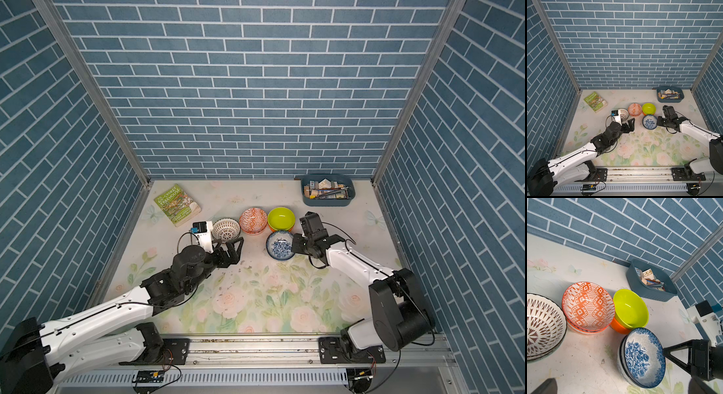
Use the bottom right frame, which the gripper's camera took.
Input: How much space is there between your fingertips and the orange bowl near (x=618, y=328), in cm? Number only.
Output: 26
